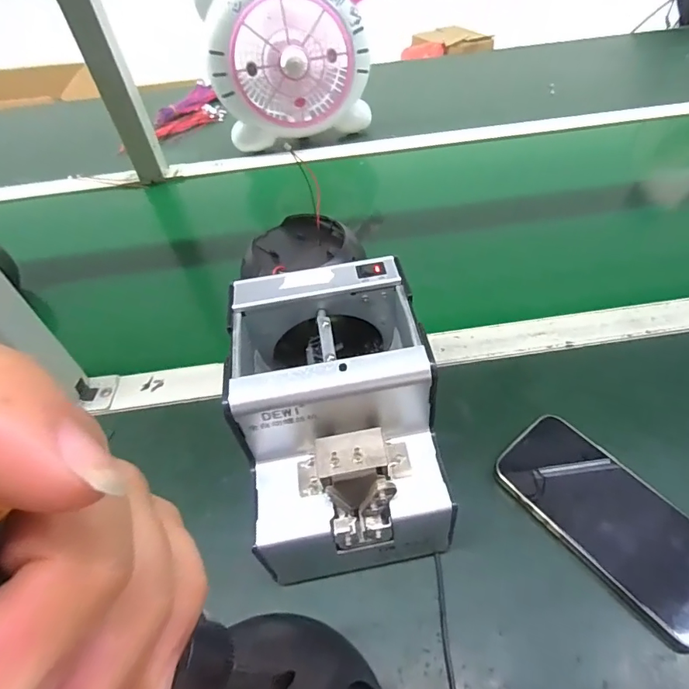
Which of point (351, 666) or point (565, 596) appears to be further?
point (565, 596)

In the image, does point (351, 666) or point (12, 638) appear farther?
point (351, 666)

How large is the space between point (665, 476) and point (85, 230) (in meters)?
0.79

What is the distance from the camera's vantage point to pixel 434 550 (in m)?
0.35

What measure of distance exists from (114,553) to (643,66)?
146.1 cm

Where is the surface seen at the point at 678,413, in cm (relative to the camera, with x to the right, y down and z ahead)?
(29.8, 6.1, 41.1)

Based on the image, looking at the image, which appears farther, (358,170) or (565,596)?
(358,170)

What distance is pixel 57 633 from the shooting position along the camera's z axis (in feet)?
0.25

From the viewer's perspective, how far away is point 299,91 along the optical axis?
0.74 m

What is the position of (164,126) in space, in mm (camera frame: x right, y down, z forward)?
(-349, -428, 892)

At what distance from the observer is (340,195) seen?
0.86m

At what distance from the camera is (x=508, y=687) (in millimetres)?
302

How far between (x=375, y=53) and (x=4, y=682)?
2476 mm

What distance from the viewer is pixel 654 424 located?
407 millimetres

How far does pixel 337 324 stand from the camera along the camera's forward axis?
377mm

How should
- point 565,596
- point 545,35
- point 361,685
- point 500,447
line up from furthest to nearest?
point 545,35 > point 500,447 > point 565,596 > point 361,685

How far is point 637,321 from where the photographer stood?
47.2 centimetres

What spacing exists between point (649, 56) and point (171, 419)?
4.419ft

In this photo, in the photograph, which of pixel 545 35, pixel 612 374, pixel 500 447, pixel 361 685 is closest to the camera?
pixel 361 685

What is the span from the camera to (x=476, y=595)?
33.3 cm

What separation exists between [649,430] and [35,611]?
453mm

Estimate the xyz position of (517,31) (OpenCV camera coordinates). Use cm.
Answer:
(77.7, -141.0, 195.4)

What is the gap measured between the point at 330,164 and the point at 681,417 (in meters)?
0.66
